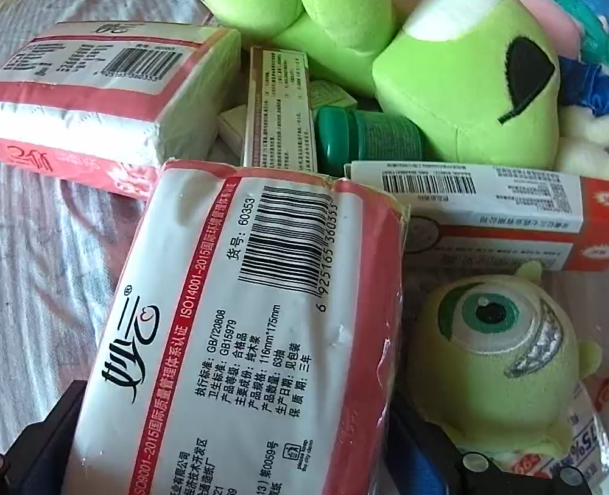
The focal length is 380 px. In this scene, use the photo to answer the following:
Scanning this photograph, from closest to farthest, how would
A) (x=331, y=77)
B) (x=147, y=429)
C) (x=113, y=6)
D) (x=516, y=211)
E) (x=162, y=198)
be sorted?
1. (x=147, y=429)
2. (x=162, y=198)
3. (x=516, y=211)
4. (x=331, y=77)
5. (x=113, y=6)

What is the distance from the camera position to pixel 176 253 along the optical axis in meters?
0.089

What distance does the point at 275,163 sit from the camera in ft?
0.423

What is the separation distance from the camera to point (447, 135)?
0.144 meters

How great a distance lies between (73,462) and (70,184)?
0.440 ft

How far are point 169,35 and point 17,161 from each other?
0.093 m

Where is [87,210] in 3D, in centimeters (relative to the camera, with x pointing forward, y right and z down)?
(14.9, -9.7, -1.9)

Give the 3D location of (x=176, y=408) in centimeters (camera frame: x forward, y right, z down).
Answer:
(7.3, -2.7, 3.5)

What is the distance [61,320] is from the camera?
0.126 m

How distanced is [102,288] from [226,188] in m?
0.078

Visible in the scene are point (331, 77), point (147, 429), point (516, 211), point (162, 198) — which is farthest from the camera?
point (331, 77)

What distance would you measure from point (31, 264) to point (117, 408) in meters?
0.102

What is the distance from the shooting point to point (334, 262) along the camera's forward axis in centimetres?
9.1

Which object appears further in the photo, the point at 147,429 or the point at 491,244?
the point at 491,244

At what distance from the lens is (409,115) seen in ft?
0.484

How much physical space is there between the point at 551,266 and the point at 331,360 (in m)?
0.127

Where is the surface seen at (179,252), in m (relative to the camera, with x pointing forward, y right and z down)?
(0.090, -0.031, 0.001)

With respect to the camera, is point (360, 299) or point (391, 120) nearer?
point (360, 299)

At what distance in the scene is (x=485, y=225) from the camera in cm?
12.8

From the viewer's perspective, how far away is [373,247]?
0.095 meters

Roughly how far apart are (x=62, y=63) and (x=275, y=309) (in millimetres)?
143

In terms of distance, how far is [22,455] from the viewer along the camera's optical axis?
0.056 metres

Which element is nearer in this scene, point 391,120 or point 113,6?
point 391,120
